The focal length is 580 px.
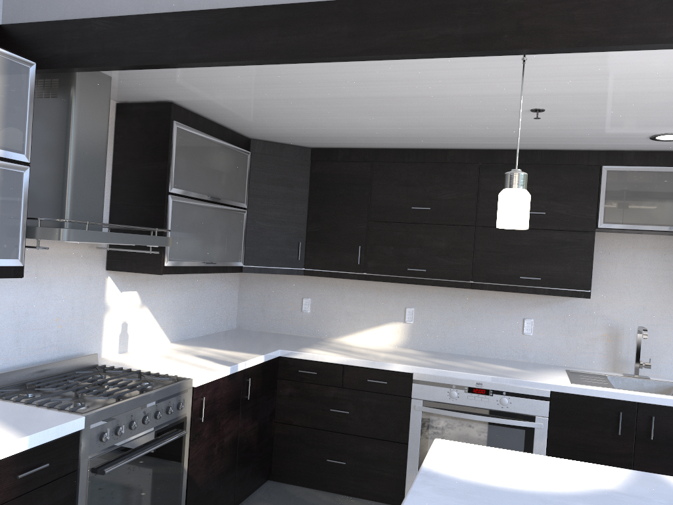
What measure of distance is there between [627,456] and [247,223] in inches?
105

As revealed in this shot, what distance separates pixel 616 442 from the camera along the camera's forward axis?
10.6 ft

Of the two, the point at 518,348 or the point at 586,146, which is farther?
the point at 518,348

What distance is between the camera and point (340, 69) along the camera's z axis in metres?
2.35

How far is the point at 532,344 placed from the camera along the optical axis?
3989 millimetres

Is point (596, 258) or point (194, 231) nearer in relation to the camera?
point (194, 231)

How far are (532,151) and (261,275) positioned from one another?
221 centimetres

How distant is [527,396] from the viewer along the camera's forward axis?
131 inches

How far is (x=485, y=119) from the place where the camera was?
118 inches

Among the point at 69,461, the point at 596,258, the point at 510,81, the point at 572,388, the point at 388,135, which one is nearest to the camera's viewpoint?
the point at 69,461

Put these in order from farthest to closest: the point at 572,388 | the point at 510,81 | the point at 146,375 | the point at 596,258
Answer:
the point at 596,258 > the point at 572,388 > the point at 146,375 > the point at 510,81

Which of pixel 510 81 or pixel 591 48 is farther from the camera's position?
pixel 510 81

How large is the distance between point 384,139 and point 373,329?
1.44 metres

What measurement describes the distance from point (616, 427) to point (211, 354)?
7.66 ft

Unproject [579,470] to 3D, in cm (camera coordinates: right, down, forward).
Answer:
(71, 61, 170)

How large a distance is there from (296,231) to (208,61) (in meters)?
2.08

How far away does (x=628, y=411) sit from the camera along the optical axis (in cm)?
320

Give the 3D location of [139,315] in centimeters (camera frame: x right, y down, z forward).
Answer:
(-118, 32, 348)

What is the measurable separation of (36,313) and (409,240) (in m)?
2.27

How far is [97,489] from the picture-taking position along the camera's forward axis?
2.23 meters

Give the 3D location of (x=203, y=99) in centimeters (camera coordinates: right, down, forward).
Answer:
(-68, -83, 299)

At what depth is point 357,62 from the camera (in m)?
2.25

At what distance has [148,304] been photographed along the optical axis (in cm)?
356
